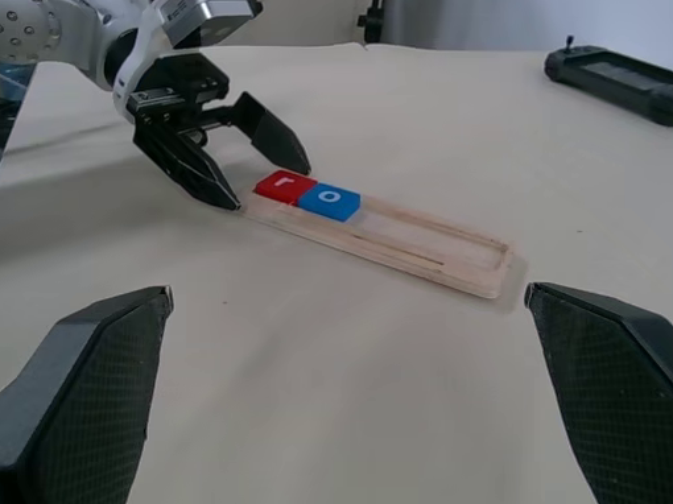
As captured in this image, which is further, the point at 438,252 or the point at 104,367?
the point at 438,252

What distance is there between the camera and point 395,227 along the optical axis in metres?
0.33

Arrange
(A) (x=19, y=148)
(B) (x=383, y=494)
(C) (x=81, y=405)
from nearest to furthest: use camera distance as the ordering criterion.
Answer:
(C) (x=81, y=405) → (B) (x=383, y=494) → (A) (x=19, y=148)

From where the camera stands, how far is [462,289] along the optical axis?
0.28 m

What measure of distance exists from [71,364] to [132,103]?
0.28 meters

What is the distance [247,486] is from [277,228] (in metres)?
0.18

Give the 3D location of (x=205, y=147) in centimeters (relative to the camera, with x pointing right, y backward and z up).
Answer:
(-10.1, -40.2, 8.1)

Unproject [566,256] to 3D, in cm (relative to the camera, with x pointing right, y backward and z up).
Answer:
(14.4, -32.7, -0.3)

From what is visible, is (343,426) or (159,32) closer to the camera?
(343,426)

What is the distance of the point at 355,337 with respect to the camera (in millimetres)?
249

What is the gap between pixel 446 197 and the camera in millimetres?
380

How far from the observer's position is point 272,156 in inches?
14.70

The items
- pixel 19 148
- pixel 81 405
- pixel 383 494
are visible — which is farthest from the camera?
pixel 19 148

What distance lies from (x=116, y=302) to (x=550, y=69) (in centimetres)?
72.7

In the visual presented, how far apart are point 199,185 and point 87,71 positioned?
0.12m

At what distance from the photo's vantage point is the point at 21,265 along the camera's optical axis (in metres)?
0.28

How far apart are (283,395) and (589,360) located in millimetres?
154

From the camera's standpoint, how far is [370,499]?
17.6 cm

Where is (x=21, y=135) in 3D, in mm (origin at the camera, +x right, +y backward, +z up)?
(-256, -419, 95)

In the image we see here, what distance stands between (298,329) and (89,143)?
0.894ft

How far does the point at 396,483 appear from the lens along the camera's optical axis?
0.18 m

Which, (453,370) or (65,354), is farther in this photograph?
(453,370)

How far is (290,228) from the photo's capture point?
0.32 meters
